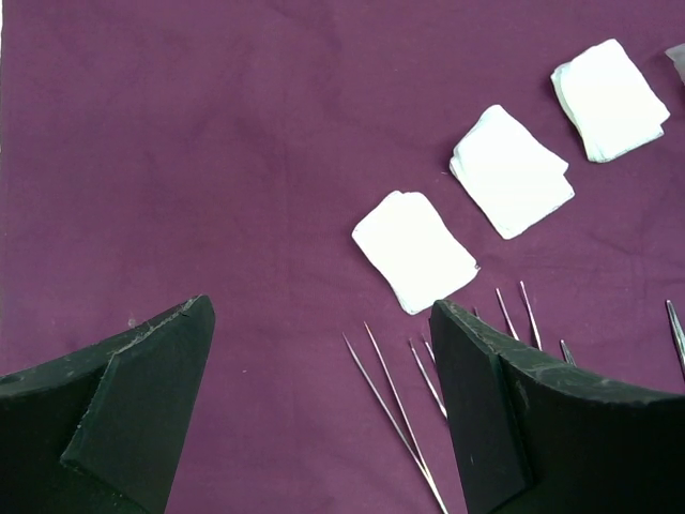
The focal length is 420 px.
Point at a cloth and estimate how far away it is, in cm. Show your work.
Pixel: (605, 95)
Opposite edges: (585, 51), (634, 148)
Size in the image = √((634 − 585)² + (148 − 51)²) = 109 px
Physical size ≈ 7.1 cm
Distance = focal length × physical size ÷ size in the image = 420 × 7.1 ÷ 109 = 27.4 cm
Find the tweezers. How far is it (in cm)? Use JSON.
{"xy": [412, 449], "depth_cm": 26.5}
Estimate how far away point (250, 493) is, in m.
0.263
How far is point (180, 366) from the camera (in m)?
0.120
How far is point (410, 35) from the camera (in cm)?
28.5
